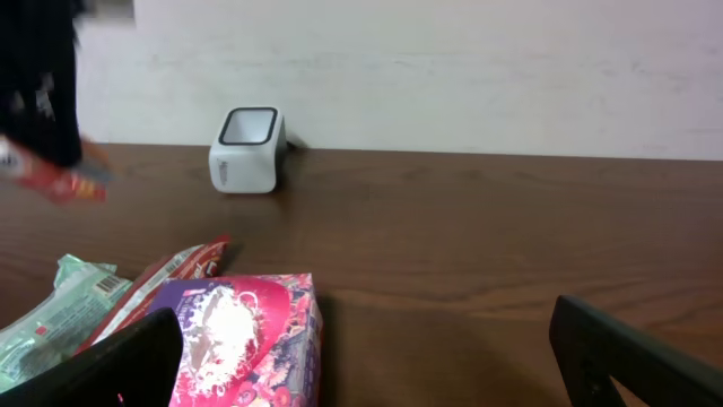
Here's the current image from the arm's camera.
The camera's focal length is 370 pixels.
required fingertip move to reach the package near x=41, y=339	22 cm to the left, 12 cm down, 12 cm forward
